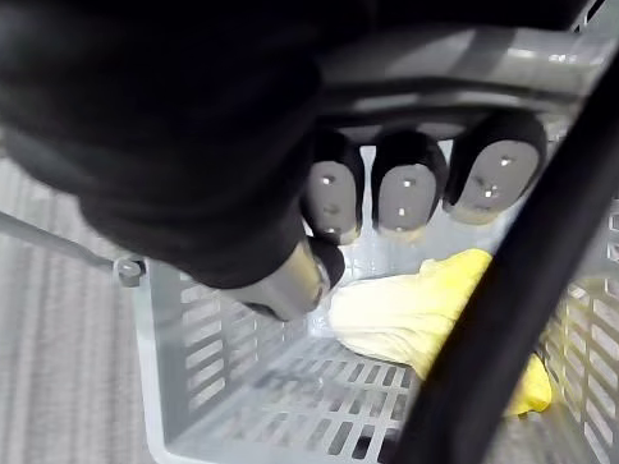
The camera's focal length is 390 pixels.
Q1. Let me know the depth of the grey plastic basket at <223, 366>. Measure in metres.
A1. 0.299 metres

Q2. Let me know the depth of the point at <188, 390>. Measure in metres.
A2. 0.269 metres

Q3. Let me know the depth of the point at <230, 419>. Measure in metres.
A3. 0.287 metres

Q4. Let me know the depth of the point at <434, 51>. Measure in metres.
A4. 0.065 metres

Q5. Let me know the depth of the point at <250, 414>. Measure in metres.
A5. 0.293 metres

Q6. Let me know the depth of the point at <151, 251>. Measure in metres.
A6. 0.074 metres

